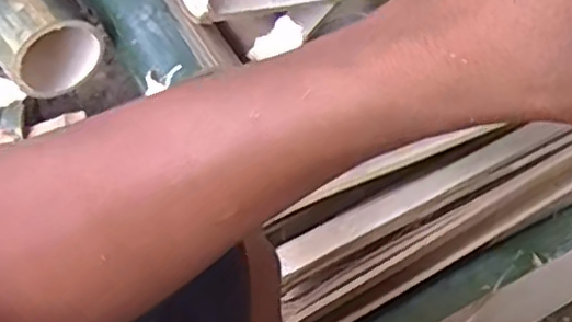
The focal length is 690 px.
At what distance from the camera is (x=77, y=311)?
26.4 cm

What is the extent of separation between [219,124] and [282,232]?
45.1 cm

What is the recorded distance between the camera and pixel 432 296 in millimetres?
667

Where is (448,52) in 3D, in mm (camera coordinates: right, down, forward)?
(47, -31, 195)

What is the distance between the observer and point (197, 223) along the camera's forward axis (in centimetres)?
24.2

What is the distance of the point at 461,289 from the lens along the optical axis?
0.668 metres

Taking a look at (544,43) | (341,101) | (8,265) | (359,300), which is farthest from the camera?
(359,300)

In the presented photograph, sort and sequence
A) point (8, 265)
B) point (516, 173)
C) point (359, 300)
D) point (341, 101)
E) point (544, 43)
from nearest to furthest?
point (544, 43) < point (341, 101) < point (8, 265) < point (359, 300) < point (516, 173)

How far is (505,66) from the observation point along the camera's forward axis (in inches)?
7.36

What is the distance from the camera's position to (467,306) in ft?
2.179

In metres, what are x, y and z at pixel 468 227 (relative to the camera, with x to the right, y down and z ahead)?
(0.184, 0.067, 0.688)

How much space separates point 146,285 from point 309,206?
415mm

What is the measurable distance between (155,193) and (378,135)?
0.077m

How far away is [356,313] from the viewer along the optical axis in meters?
0.653

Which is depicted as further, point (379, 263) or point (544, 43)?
point (379, 263)

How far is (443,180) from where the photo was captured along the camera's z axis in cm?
71.0

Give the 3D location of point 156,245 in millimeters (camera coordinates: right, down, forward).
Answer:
(-45, 30, 248)

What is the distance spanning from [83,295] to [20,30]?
1.674ft

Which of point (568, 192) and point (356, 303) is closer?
point (356, 303)

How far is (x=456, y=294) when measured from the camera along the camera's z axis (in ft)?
2.191

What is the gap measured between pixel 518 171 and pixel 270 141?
0.560 m

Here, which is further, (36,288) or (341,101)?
(36,288)

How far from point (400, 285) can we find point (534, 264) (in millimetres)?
136
